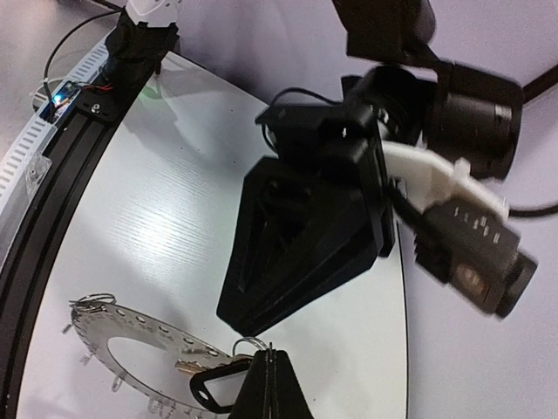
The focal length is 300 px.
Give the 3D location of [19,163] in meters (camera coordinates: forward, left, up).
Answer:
(0.289, 0.326, 0.060)

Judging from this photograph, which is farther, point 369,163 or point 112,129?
point 112,129

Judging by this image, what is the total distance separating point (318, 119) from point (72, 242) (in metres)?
0.326

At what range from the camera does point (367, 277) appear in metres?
0.607

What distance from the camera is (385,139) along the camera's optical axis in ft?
0.498

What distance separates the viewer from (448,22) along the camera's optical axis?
0.476 m

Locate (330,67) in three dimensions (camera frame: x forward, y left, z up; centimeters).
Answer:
(59.4, -12.8, 31.1)

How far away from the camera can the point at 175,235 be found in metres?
0.395

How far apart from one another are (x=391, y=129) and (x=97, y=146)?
385 mm

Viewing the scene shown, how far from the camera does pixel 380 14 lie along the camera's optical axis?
140mm

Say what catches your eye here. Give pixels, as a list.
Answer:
- black-tag key [202, 389]
- keyring [250, 341]

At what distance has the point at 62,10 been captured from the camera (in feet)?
1.321

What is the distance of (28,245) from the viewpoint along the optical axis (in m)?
0.267

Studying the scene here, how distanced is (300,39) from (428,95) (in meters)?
0.457

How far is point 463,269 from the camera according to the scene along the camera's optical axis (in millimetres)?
101

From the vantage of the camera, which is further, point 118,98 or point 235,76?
point 235,76

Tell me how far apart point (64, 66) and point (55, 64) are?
0.67 inches

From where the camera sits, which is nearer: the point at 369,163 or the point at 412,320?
the point at 369,163
